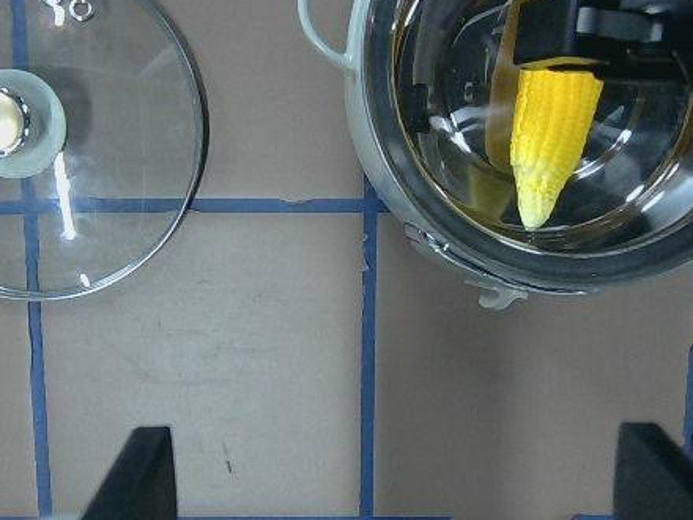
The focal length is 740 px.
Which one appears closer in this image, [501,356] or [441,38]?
[441,38]

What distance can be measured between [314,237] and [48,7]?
0.237 meters

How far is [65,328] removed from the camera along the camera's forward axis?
1.725ft

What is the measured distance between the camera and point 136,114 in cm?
50.6

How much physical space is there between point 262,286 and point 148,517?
0.402m

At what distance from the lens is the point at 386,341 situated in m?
0.532

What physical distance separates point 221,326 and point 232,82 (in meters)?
0.172

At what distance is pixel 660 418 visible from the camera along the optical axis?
0.545 meters

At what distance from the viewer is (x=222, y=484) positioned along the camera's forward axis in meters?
0.544

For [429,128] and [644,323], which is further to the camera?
[644,323]

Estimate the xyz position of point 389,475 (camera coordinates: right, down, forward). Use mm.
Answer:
(32, 160, 546)

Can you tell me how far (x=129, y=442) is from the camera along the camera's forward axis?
0.135m

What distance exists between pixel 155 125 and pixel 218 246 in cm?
9.4

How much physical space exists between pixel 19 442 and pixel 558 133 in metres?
0.430

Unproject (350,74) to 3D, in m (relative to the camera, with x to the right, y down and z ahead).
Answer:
(0.002, -0.095, 0.378)

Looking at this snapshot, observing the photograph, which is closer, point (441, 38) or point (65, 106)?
point (441, 38)

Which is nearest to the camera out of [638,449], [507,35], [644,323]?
[638,449]

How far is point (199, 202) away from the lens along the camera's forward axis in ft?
1.694

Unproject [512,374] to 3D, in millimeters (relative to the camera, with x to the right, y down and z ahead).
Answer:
(121, 83, 538)

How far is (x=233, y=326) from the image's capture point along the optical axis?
0.529m

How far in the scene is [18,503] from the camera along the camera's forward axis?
542 millimetres

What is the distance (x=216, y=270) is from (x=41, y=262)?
0.403ft

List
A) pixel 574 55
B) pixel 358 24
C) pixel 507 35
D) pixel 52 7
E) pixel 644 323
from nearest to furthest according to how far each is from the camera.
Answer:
1. pixel 574 55
2. pixel 358 24
3. pixel 507 35
4. pixel 52 7
5. pixel 644 323
